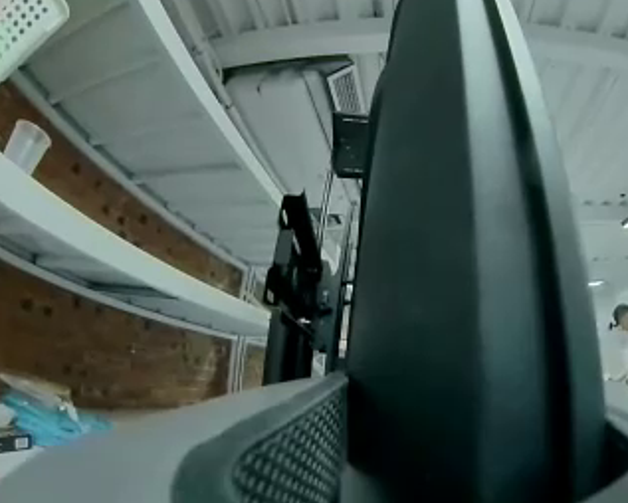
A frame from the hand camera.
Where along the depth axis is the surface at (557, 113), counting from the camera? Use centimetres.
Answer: It's roughly 150.4 centimetres from the lens.
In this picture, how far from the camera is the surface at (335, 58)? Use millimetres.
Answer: I'd say 1472 millimetres.
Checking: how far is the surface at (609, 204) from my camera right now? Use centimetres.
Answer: I'd estimate 218.5 centimetres.
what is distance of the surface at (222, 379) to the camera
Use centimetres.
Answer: 189.9 centimetres, roughly.
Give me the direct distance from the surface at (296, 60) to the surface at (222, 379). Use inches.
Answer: Roughly 75.6 inches.
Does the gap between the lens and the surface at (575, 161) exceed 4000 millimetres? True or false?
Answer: false
